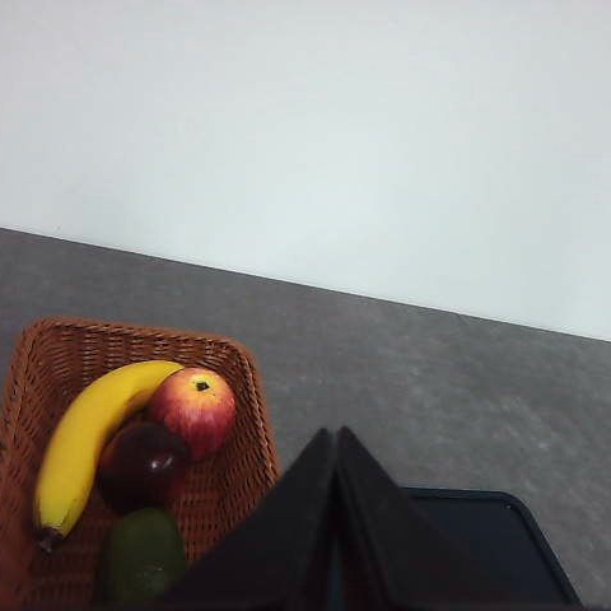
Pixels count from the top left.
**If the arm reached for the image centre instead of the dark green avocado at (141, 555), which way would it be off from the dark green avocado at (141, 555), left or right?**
right

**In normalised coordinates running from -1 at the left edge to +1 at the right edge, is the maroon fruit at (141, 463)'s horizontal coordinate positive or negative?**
negative

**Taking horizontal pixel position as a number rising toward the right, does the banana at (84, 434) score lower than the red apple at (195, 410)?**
yes

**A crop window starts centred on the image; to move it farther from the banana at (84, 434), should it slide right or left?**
right

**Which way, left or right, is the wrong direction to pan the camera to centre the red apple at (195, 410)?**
right

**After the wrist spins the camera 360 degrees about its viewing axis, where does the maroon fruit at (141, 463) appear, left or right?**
left

